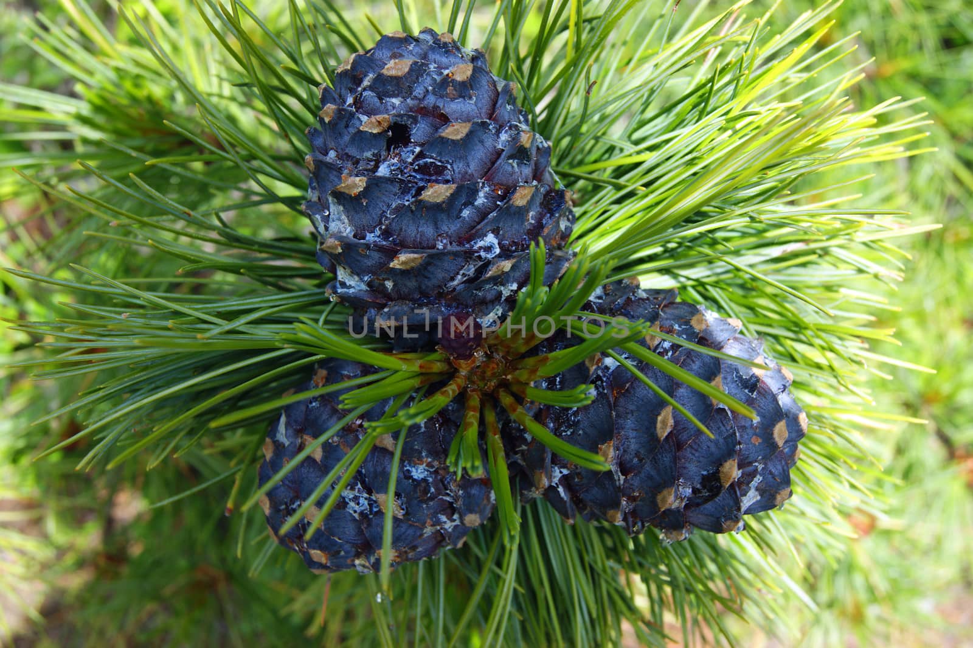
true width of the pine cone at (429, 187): 50 mm
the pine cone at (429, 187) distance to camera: 148 mm
